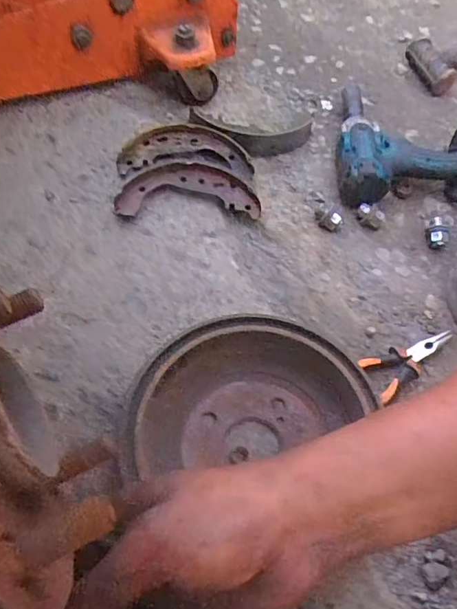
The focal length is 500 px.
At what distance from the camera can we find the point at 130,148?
649 millimetres

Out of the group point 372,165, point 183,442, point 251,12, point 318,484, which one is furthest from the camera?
point 251,12

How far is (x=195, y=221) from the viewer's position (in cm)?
62.4

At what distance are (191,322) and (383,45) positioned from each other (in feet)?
1.96

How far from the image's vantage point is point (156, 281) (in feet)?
1.91

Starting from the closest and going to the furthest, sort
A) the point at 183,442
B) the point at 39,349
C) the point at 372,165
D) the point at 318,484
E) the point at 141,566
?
the point at 141,566, the point at 318,484, the point at 183,442, the point at 39,349, the point at 372,165

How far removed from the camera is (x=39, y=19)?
0.63 metres

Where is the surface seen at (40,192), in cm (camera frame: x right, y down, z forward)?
(-23.6, -14.0, 64.0)

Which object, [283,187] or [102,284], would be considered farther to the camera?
[283,187]

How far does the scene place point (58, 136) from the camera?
68.2 cm

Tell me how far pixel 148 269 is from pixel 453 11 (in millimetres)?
714

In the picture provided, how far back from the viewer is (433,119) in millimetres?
733

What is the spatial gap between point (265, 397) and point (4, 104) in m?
0.53

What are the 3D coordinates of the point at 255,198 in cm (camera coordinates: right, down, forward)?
(3.5, -13.2, 62.7)

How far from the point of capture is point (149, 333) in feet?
1.78

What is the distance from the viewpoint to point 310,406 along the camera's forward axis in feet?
1.66

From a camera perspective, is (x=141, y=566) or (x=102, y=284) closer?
(x=141, y=566)

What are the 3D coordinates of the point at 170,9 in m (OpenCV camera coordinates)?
(-0.074, -0.377, 0.652)

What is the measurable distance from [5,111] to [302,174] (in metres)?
0.41

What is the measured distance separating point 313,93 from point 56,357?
0.54 meters

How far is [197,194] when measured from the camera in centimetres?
62.6

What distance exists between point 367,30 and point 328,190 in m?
0.36

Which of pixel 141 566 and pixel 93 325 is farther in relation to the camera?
pixel 93 325
